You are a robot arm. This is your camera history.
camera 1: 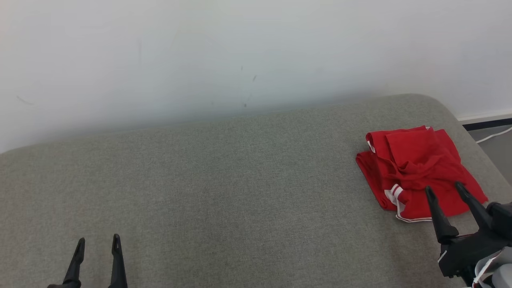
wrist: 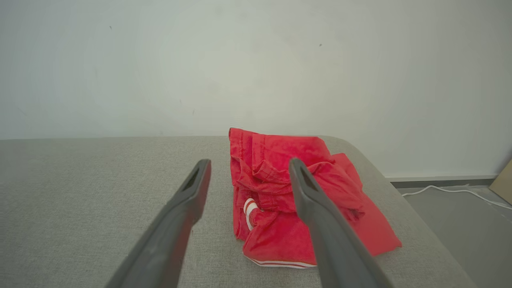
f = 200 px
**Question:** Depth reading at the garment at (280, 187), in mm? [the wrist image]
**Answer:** Close to 227mm.

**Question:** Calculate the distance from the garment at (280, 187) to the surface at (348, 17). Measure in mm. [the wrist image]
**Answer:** Estimated: 522mm.

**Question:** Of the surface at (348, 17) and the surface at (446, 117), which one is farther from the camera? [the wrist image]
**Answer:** That's the surface at (446, 117).

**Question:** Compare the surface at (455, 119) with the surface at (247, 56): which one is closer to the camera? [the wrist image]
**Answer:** The surface at (247, 56) is the nearer one.

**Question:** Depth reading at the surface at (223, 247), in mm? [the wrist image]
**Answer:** The depth is 235mm.

